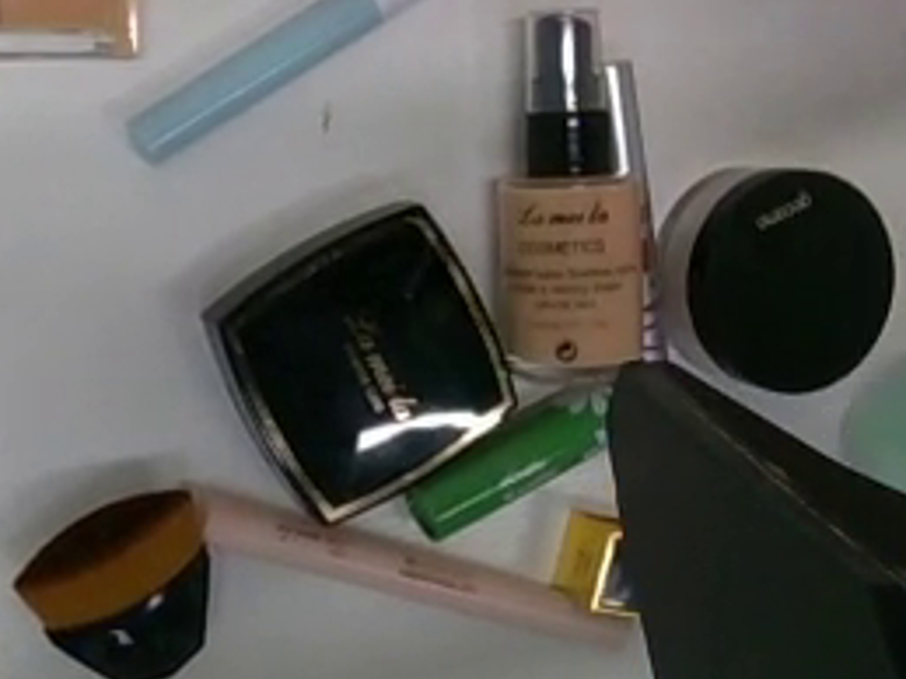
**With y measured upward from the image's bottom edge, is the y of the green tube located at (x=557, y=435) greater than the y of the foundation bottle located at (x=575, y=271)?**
no

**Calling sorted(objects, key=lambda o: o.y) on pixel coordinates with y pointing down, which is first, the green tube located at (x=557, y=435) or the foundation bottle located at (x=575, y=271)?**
the foundation bottle

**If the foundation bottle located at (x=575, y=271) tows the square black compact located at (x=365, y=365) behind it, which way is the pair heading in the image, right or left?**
right

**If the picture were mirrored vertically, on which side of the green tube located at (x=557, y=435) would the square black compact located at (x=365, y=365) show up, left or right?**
left

